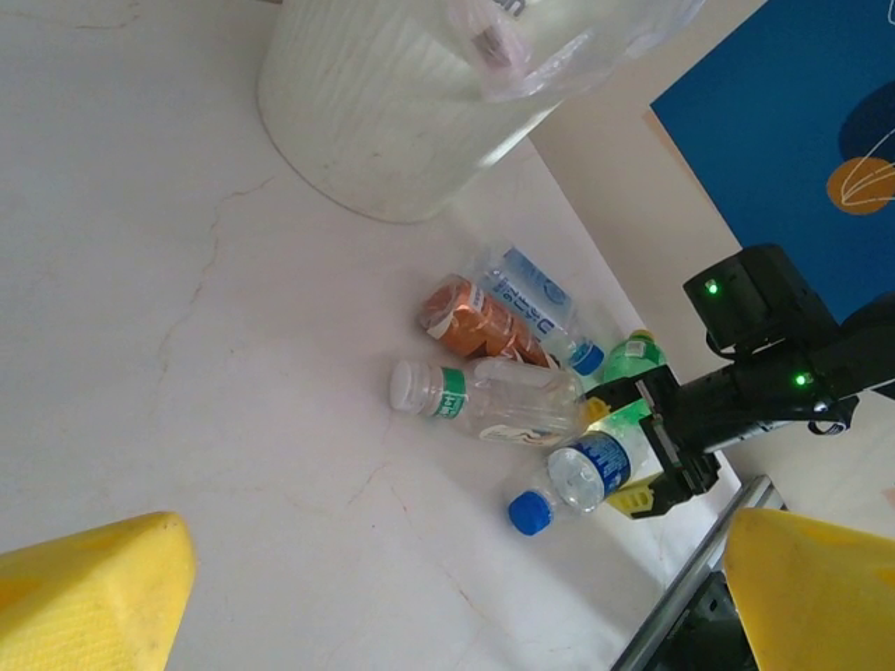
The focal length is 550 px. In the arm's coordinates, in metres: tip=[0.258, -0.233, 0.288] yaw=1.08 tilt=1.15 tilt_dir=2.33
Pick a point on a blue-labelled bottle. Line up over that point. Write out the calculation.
Blue-labelled bottle: pixel (532, 301)
Going straight down, the gripper lands at: (155, 652)
Offset right in the image ≈ 0.233 m
Offset up in the image ≈ 0.287 m
Image right, in the arm's axes = (cos(yaw), sin(yaw)) = (cos(1.08), sin(1.08)) = (0.471, 0.882)
Image up, in the arm's axes = (-sin(yaw), cos(yaw)) = (-0.882, 0.471)
Move = offset right · image right + offset up · image up = 0.233 · (0.471, 0.882) + 0.287 · (-0.882, 0.471) = (-0.143, 0.341) m
Goal = tip + move = (0.258, -0.233) + (-0.143, 0.341) = (0.115, 0.108) m
Distance to move = √((-0.143)² + 0.341²) = 0.370 m
Lined up to begin with (within 0.02 m)? 0.370 ≥ 0.02, so no
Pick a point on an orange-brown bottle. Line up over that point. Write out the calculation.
Orange-brown bottle: pixel (473, 318)
Going straight down, the gripper lands at: (155, 652)
Offset right in the image ≈ 0.163 m
Offset up in the image ≈ 0.237 m
Image right, in the arm's axes = (cos(yaw), sin(yaw)) = (cos(1.08), sin(1.08)) = (0.471, 0.882)
Image up, in the arm's axes = (-sin(yaw), cos(yaw)) = (-0.882, 0.471)
Move = offset right · image right + offset up · image up = 0.163 · (0.471, 0.882) + 0.237 · (-0.882, 0.471) = (-0.132, 0.255) m
Goal = tip + move = (0.258, -0.233) + (-0.132, 0.255) = (0.126, 0.022) m
Distance to move = √((-0.132)² + 0.255²) = 0.287 m
Lined up to begin with (within 0.02 m)? 0.287 ≥ 0.02, so no
